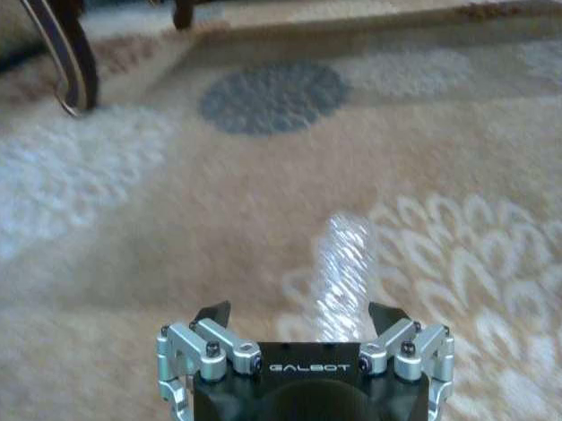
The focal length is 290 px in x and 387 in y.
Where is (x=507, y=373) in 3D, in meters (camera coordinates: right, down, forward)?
(0.191, 0.103, 0.239)

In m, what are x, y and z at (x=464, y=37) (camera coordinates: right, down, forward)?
(0.525, -0.371, 0.820)

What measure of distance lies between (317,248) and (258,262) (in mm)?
73

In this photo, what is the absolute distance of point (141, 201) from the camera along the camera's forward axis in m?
0.460

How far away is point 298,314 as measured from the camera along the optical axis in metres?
0.299

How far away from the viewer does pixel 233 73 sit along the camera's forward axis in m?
0.813

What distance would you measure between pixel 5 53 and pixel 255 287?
1.236 meters

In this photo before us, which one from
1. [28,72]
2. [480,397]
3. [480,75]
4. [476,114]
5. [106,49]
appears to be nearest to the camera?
[480,397]

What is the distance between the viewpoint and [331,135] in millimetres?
532

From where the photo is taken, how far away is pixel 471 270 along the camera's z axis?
1.011 ft

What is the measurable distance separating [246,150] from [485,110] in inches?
17.46

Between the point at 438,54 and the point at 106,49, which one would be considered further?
the point at 106,49

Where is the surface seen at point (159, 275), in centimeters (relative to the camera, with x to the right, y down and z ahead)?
(-14.7, 5.9, 35.4)

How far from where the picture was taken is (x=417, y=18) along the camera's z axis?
3.275 feet

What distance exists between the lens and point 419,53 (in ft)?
2.520

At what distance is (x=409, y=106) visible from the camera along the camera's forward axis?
573 mm

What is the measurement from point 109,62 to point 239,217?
0.902 metres

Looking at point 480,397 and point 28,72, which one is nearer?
point 480,397

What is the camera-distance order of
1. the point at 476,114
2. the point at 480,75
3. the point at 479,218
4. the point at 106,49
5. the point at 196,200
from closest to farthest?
1. the point at 479,218
2. the point at 196,200
3. the point at 476,114
4. the point at 480,75
5. the point at 106,49

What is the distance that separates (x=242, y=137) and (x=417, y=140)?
314mm

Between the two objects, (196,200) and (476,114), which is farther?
(476,114)

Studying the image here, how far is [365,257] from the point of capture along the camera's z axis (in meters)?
0.337

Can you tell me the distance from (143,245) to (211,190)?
0.385 feet
